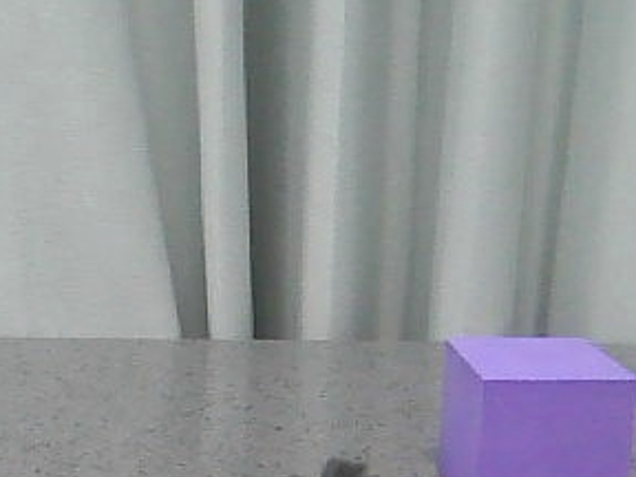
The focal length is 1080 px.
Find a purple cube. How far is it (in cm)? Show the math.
Location: (537, 409)
Edge pixels: (442, 429), (632, 434)
Size in pixels = sqrt((632 - 442)**2 + (434 - 429)**2) = 190 px
Actual size ~ 7.8 cm
Distance = focal length * actual size / size in pixels = 1080 * 7.8 / 190 = 44.3 cm
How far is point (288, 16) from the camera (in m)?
0.655
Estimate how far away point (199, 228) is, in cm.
67.6
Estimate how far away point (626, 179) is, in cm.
68.8
